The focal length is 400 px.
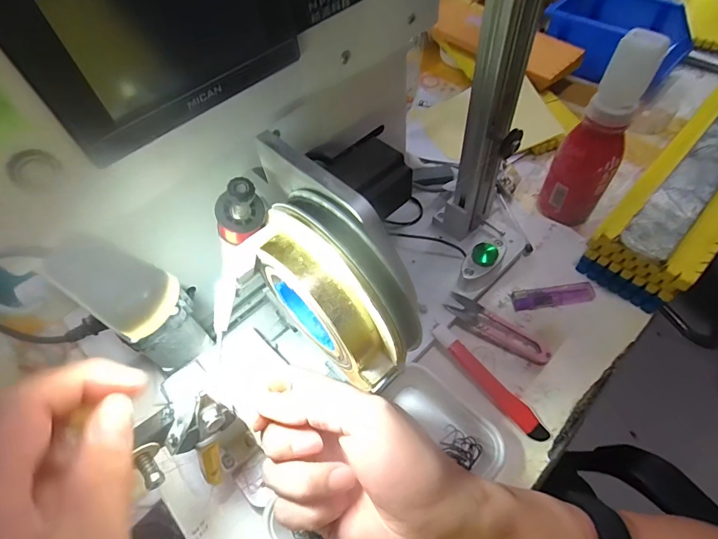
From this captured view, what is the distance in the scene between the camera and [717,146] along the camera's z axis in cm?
42.3

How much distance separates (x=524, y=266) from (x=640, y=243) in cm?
10.4

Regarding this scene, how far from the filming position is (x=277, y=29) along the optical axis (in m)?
0.235

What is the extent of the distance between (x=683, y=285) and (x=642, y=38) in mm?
208

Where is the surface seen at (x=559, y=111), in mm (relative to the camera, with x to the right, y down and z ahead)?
(272, -216, 547)

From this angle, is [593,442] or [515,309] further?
[593,442]

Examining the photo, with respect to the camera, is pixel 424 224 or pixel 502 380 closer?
pixel 502 380

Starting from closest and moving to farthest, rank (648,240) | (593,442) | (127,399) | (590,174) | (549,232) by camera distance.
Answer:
(127,399)
(648,240)
(590,174)
(549,232)
(593,442)

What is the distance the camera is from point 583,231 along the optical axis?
1.523 feet

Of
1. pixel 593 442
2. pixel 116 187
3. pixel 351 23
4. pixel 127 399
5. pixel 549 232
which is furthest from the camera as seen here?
pixel 593 442

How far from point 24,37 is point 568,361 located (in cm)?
43.0

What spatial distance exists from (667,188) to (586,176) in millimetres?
74

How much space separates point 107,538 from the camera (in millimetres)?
152

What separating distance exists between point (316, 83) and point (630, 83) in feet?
0.899

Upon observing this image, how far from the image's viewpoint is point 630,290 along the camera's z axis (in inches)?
15.65

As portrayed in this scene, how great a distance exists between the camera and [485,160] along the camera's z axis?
0.355 m

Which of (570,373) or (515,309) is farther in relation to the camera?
(515,309)

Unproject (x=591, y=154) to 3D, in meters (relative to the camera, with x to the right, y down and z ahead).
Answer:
(0.226, -0.111, 0.390)

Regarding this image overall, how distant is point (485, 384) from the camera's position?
0.352 meters

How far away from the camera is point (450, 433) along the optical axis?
341 mm

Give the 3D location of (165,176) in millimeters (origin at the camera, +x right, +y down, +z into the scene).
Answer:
(-117, -57, 244)

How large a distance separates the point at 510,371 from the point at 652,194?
0.224 metres

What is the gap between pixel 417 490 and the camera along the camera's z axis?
0.216m
